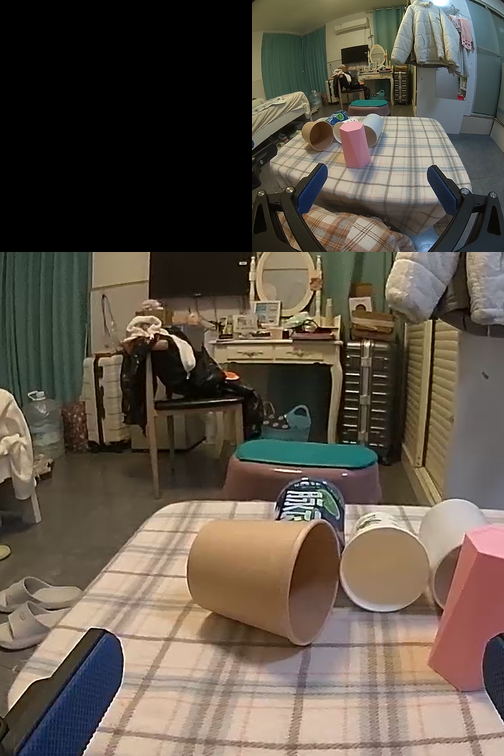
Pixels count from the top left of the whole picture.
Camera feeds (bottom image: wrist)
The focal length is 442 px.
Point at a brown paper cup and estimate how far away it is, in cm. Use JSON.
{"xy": [266, 578], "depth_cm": 27.5}
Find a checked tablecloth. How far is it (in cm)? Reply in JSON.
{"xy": [318, 707], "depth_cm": 24.9}
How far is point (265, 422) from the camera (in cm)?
218.1
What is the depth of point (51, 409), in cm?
252.5
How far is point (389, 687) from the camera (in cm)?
26.4
